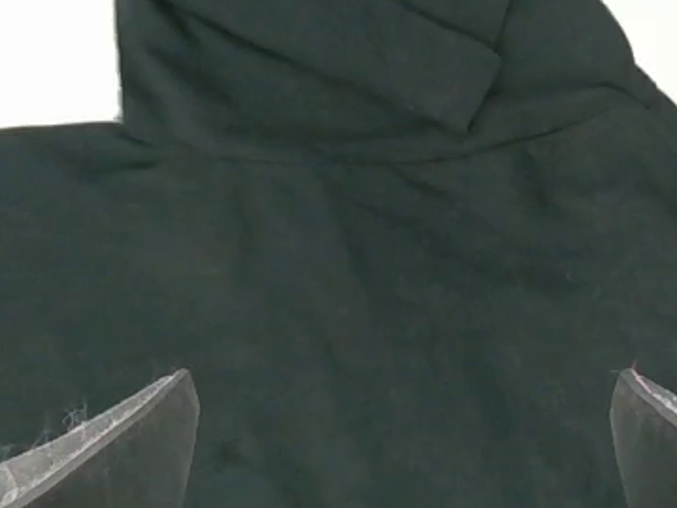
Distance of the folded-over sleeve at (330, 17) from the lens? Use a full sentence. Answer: The estimated depth of the folded-over sleeve at (330, 17) from the camera is 33.5 cm.
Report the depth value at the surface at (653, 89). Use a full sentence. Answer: The distance from the camera to the surface at (653, 89) is 30.3 cm.
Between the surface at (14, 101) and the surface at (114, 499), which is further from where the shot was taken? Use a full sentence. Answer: Seen from the camera, of the surface at (114, 499) and the surface at (14, 101) the further one is the surface at (14, 101).
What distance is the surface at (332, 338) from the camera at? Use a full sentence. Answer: The surface at (332, 338) appears at a camera distance of 34.1 cm.
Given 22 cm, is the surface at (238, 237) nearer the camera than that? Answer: no
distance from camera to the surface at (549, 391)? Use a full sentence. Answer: Relative to the camera, the surface at (549, 391) sits at a depth of 31.9 cm.
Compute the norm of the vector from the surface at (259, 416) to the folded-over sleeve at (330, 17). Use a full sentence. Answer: The distance from the surface at (259, 416) to the folded-over sleeve at (330, 17) is 18.6 cm.
